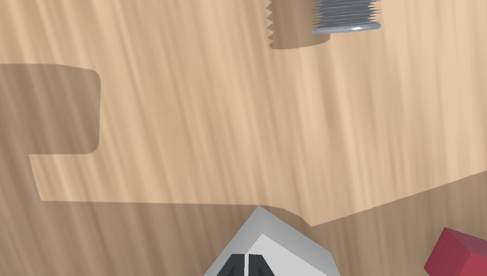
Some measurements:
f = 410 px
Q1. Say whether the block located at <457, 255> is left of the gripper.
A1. nope

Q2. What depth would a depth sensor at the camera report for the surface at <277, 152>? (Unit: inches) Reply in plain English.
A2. From the viewpoint of this photo, the surface at <277, 152> is 6.0 inches away.

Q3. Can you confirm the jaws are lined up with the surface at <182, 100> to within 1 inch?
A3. nope

